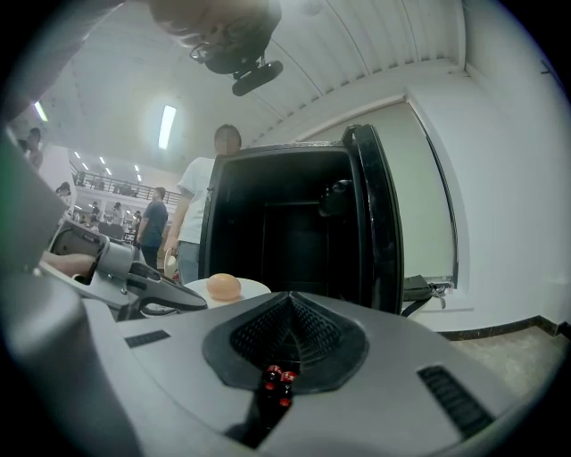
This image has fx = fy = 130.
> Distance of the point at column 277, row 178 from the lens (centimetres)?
Approximately 37.0 cm
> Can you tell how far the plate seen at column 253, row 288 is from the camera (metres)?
Approximately 0.221 m
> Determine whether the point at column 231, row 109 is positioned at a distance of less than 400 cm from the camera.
Yes
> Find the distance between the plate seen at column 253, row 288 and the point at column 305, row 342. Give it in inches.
Approximately 6.0 in
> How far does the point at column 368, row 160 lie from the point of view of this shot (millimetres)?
Approximately 205 mm
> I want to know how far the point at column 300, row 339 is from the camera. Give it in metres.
Approximately 0.094 m
